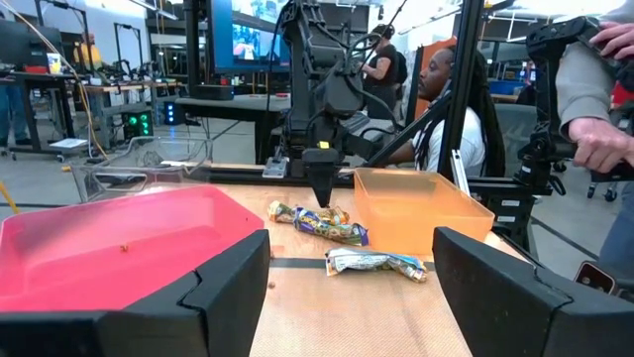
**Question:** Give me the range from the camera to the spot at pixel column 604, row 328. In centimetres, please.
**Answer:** That's 5 centimetres.

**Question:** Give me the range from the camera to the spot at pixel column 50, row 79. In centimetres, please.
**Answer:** That's 369 centimetres.

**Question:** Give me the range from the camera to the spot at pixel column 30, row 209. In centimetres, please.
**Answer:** That's 256 centimetres.

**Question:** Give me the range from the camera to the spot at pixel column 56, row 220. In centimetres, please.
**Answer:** That's 40 centimetres.

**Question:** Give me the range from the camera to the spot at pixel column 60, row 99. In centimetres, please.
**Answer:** That's 398 centimetres.

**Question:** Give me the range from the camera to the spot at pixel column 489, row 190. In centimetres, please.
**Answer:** That's 80 centimetres.

